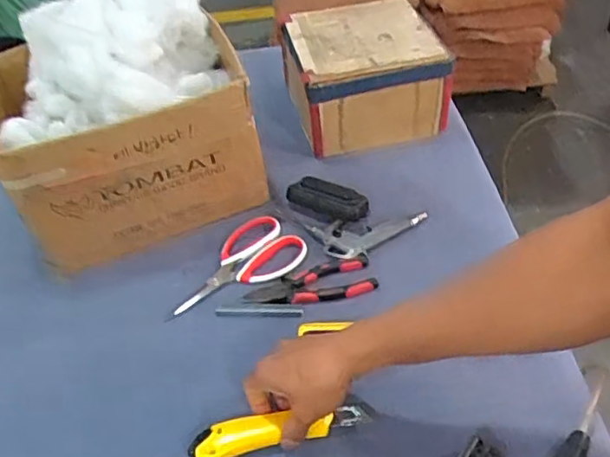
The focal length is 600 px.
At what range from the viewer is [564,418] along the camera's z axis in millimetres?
564

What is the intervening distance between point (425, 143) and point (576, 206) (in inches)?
47.60

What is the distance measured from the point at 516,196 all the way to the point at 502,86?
1.285 feet

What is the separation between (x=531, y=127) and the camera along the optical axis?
1.990m

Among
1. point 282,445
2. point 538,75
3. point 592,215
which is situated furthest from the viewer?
point 538,75

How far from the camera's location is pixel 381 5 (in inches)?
36.21

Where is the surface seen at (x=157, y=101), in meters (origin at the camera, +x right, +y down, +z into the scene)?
(-0.173, -0.149, 0.703)

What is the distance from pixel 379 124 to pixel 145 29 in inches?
13.56

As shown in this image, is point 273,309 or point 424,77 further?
point 424,77

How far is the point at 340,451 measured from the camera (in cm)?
56.3

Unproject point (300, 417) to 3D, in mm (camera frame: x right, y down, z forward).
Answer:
(-4, 162, 515)

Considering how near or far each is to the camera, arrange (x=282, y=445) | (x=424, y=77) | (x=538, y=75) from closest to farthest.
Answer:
(x=282, y=445) → (x=424, y=77) → (x=538, y=75)

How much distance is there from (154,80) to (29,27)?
0.161 meters

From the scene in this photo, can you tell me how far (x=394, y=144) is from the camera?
35.51 inches

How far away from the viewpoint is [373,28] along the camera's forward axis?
86.6 centimetres

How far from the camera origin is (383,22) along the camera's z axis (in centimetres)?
86.8

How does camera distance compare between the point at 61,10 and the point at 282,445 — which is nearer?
the point at 282,445

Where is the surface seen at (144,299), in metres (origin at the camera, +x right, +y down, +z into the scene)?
(-0.192, 0.085, 0.717)

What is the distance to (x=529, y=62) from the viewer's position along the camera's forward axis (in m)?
1.979

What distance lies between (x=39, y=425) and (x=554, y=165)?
1722mm

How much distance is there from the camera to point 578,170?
6.174ft

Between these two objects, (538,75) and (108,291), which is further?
(538,75)

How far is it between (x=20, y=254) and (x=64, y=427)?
24.8 cm
